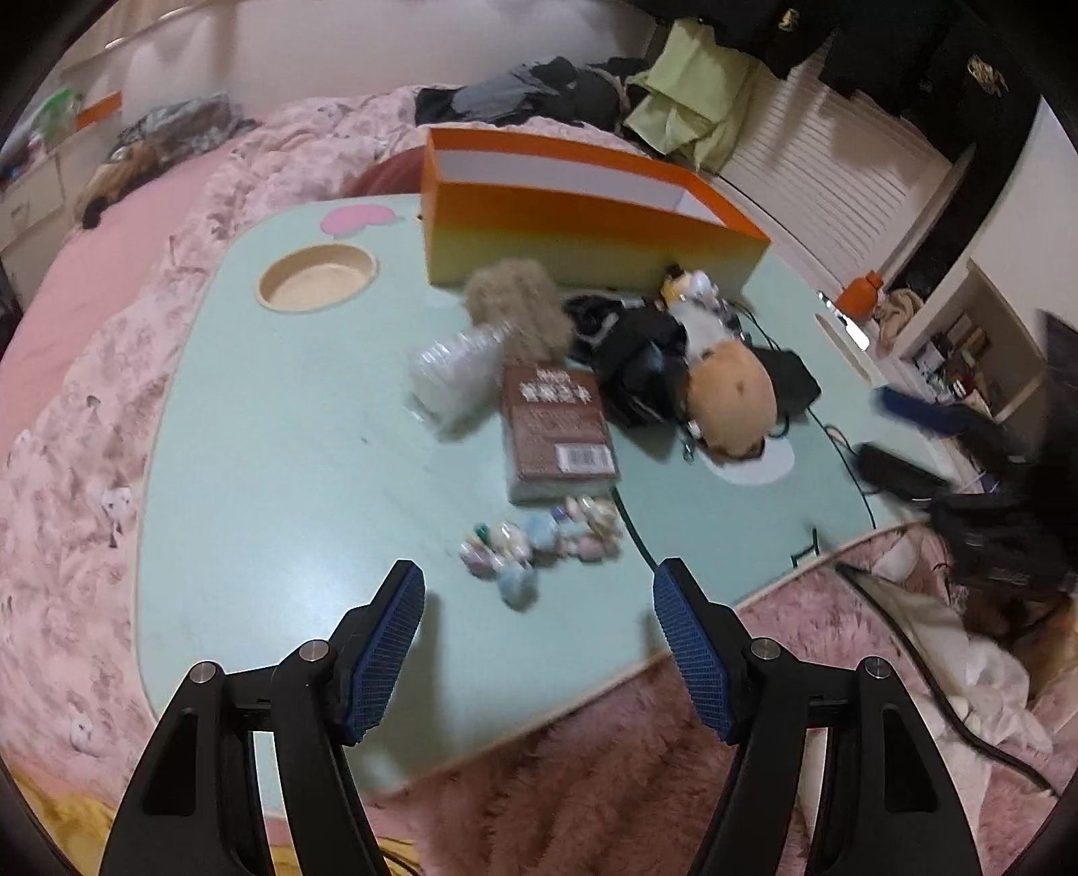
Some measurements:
Operator: With the gripper opened to 7 cm, will the brown book at x=560, y=432 fit between the fingers?
Robot: Yes
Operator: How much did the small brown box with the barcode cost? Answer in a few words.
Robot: Can't tell from the photo
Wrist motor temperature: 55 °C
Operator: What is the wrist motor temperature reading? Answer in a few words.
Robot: 55 °C
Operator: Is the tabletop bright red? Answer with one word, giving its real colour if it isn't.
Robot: Green
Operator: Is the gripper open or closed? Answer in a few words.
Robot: The gripper is open
Operator: For the log: distance between the brown book at x=560, y=432 and the orange container at x=580, y=223?
Robot: Somewhere around 13.0 cm.
